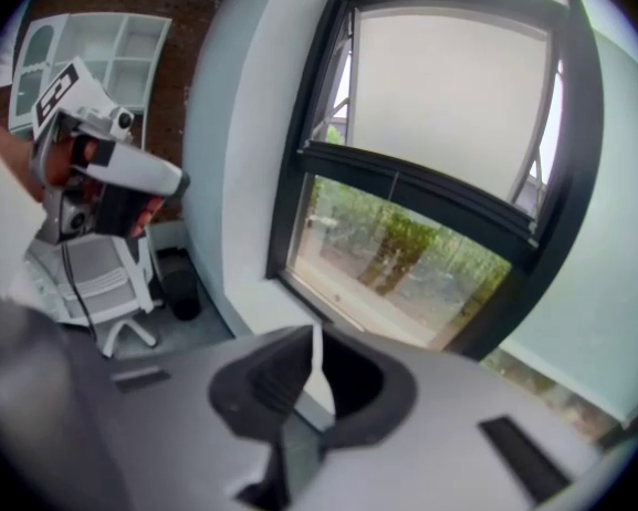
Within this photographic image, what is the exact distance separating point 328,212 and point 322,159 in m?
0.361

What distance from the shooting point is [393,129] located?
59.4 cm

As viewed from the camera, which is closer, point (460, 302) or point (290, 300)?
point (460, 302)

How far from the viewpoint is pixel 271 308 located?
2.582 ft

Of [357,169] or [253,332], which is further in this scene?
[253,332]

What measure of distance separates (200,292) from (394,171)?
145.3 cm

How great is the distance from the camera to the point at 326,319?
0.784 meters

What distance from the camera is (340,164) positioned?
1.726ft

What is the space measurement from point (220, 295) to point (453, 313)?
45.21 inches

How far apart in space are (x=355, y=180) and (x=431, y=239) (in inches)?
14.77

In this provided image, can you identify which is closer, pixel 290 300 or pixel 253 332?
pixel 253 332

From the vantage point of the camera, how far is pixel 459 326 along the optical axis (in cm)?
50.7

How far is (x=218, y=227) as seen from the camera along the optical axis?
617 mm

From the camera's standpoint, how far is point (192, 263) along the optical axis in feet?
4.289

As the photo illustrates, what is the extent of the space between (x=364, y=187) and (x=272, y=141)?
40.2cm

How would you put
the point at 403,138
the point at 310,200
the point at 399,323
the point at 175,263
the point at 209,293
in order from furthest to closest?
1. the point at 175,263
2. the point at 209,293
3. the point at 310,200
4. the point at 399,323
5. the point at 403,138

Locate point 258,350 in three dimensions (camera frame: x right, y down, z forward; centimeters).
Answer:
(-2.8, 4.5, 7.0)

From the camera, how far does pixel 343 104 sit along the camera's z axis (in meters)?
0.609

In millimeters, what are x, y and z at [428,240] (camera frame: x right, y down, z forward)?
(432, -54, 586)

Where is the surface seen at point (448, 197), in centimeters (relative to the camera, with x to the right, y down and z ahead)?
(33.7, -14.6, 35.2)

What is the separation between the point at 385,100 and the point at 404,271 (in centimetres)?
78.3

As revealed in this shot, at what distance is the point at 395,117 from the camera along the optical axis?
557 millimetres

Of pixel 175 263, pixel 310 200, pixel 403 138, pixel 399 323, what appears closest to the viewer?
pixel 403 138
